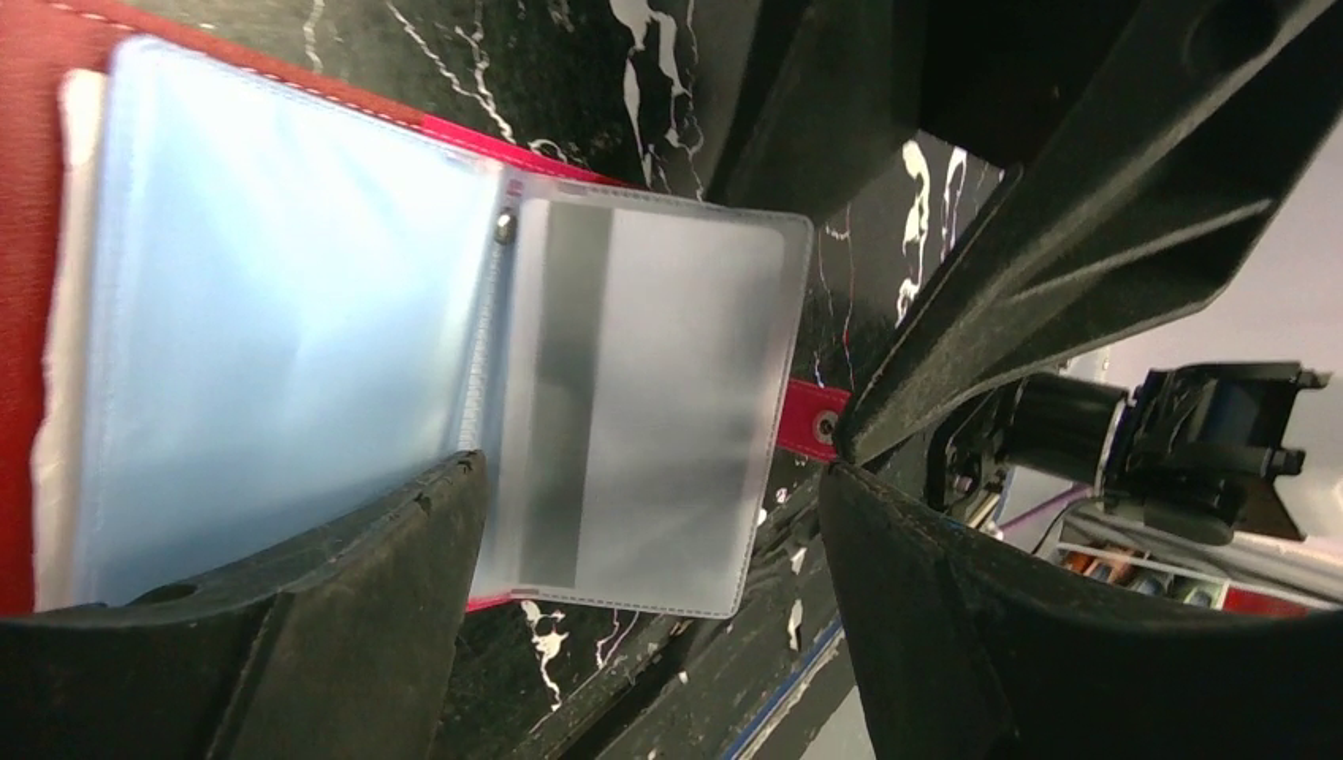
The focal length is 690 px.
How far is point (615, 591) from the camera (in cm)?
15.6
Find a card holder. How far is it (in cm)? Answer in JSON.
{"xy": [384, 301], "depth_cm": 12.3}
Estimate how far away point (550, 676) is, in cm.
18.9
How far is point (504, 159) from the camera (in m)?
0.140
